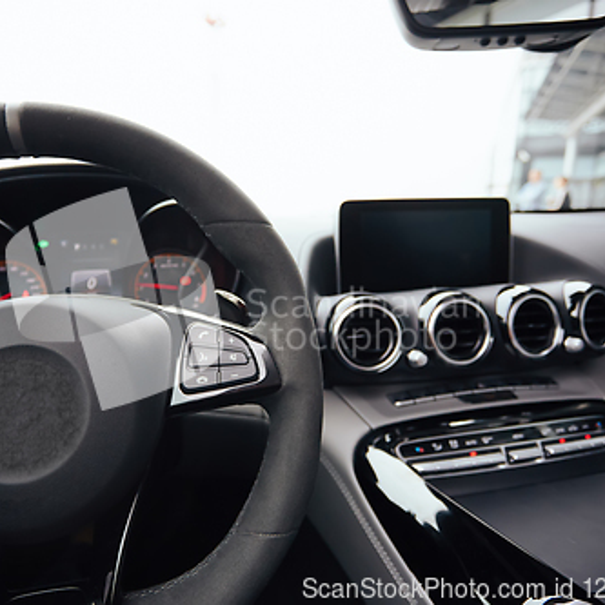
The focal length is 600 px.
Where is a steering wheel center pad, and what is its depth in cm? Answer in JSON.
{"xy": [24, 416], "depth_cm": 31.9}
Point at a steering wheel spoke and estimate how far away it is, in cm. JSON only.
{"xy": [218, 366], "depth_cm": 34.9}
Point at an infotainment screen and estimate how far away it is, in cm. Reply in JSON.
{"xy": [424, 244], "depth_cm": 66.1}
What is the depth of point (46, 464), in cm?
31.6
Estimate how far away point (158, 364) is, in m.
0.355
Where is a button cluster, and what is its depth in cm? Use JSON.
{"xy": [507, 446], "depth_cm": 57.6}
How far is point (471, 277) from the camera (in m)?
0.689
